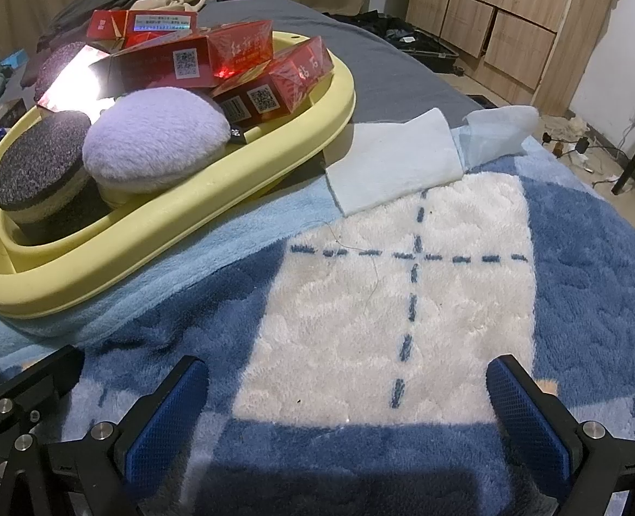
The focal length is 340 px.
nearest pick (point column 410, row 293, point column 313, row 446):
point column 313, row 446
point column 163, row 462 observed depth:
0.074 metres
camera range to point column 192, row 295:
0.120 metres
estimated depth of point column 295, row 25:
0.347 metres
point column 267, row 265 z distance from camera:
0.127 metres
